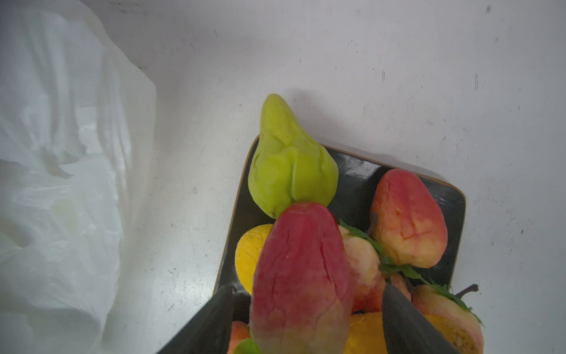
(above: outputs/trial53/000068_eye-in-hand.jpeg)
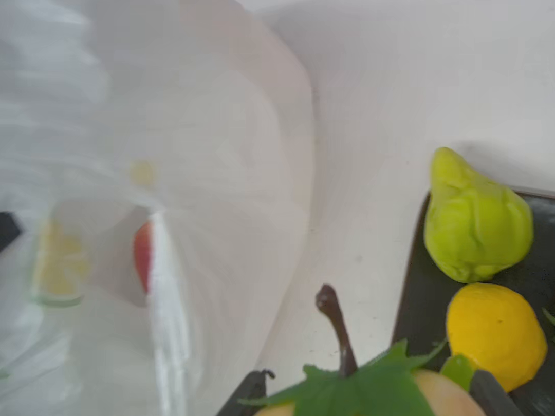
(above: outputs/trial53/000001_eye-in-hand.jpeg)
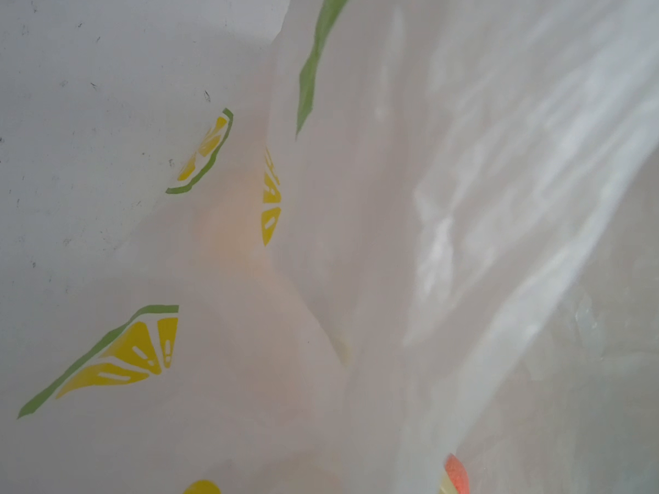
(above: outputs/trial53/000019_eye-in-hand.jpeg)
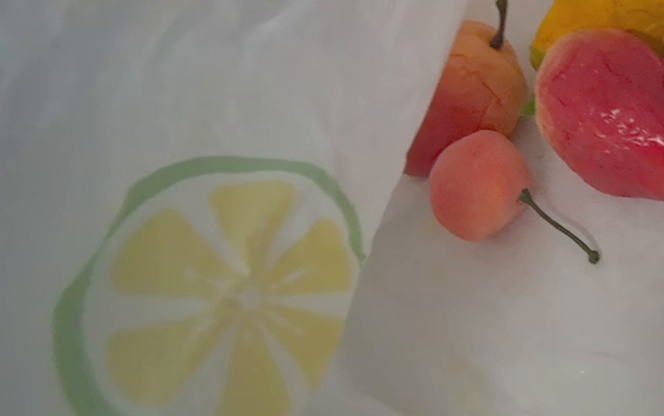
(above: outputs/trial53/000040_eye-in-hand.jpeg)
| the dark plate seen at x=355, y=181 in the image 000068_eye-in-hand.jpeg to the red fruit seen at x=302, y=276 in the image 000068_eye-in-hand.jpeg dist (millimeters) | 118 |
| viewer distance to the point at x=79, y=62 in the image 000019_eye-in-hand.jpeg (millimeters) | 285 |
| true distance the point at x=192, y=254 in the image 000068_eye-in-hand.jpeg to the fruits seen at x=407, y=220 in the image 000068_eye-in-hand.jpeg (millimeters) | 188 |
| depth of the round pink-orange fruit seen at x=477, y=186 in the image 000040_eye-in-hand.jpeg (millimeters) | 205 |
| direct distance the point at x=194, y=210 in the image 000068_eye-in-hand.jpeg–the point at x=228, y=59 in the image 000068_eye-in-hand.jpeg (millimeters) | 147 |
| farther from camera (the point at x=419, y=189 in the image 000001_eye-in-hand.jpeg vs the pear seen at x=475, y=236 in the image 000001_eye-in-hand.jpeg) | point at x=419, y=189 in the image 000001_eye-in-hand.jpeg |
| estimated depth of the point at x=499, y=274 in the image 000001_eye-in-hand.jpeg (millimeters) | 212 |
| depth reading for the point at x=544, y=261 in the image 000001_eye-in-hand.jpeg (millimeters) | 202 |
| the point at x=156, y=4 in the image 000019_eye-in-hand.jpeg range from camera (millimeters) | 332 |
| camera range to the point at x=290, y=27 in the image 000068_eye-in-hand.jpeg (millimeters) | 207 |
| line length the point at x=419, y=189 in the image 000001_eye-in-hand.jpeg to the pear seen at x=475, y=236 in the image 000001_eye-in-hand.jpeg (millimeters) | 98 |
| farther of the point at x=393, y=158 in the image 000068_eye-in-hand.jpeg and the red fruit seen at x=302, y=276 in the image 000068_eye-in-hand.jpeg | point at x=393, y=158 in the image 000068_eye-in-hand.jpeg |
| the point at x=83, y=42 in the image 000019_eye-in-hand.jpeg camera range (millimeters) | 293 |
